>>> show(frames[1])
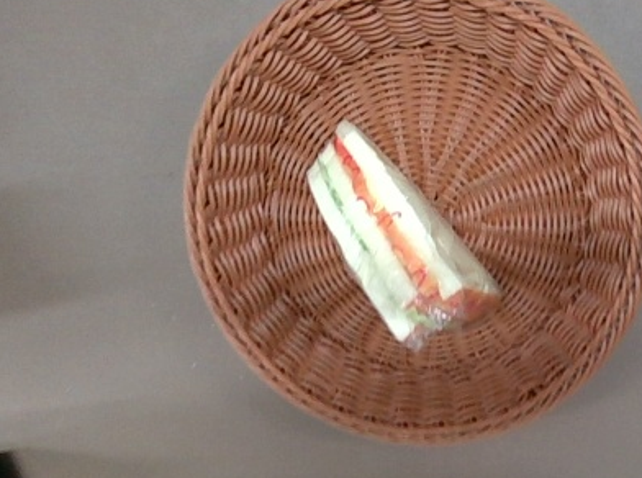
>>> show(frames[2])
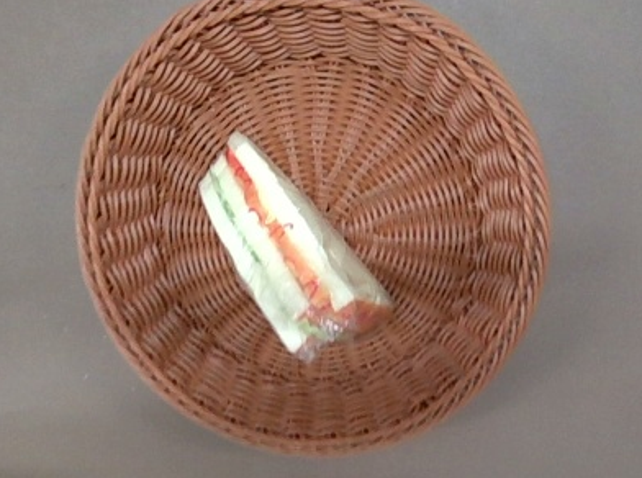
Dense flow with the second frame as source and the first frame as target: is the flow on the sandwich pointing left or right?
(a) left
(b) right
(b)
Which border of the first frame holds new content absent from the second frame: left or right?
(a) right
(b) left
(b)
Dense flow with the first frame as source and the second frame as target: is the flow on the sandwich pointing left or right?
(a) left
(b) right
(a)
